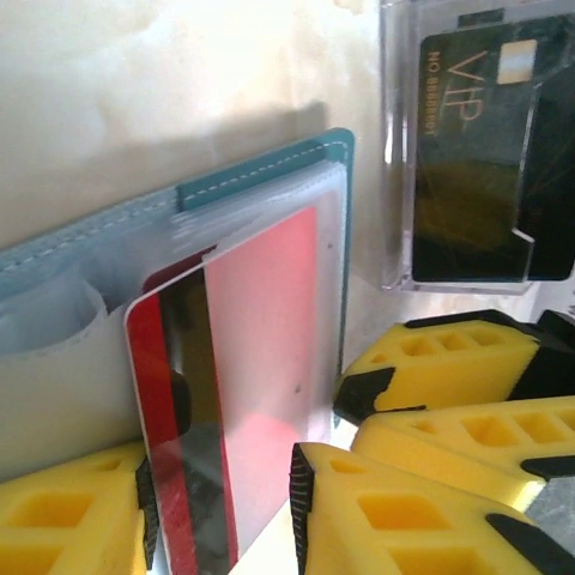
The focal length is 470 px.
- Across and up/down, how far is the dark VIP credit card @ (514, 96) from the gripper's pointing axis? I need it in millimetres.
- 86 millimetres right, 63 millimetres up
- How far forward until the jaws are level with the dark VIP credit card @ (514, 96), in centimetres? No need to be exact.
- 8 centimetres
